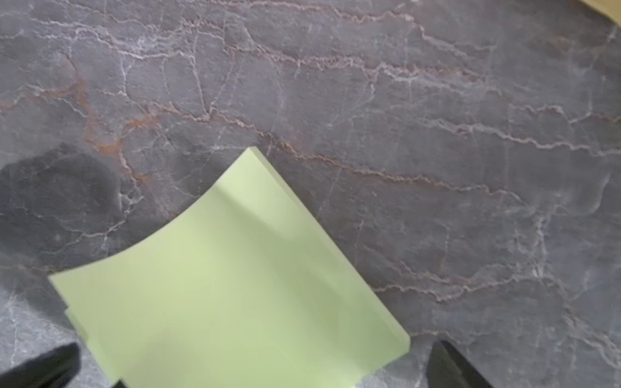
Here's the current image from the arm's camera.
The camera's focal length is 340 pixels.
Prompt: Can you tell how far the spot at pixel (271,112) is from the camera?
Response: 118 mm

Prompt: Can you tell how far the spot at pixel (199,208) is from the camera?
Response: 124 mm

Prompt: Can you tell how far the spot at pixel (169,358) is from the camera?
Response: 119 mm

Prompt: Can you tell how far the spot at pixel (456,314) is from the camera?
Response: 117 mm

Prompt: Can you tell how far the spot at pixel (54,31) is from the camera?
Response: 125 mm

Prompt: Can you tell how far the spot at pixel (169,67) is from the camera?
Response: 121 mm

